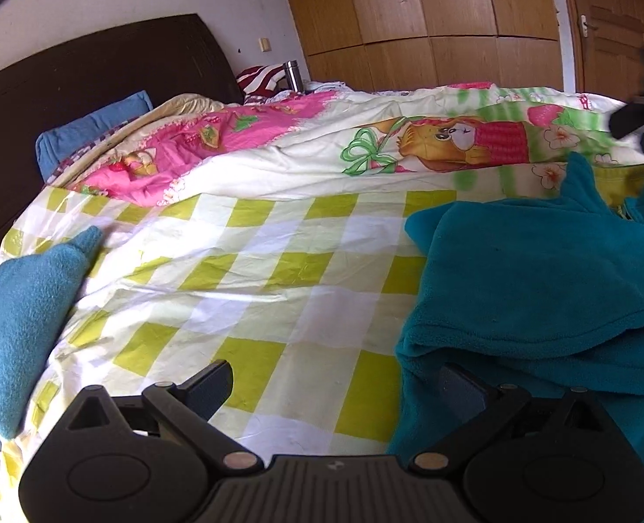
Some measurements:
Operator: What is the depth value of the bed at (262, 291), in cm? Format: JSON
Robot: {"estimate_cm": 28}
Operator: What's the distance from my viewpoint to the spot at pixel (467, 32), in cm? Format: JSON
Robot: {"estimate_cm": 143}
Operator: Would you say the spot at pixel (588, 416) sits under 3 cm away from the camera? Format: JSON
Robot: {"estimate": false}
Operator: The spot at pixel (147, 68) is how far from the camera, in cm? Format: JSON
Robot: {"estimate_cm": 81}
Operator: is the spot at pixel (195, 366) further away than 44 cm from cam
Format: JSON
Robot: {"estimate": false}
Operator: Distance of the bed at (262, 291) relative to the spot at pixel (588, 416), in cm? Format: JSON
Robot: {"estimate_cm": 25}
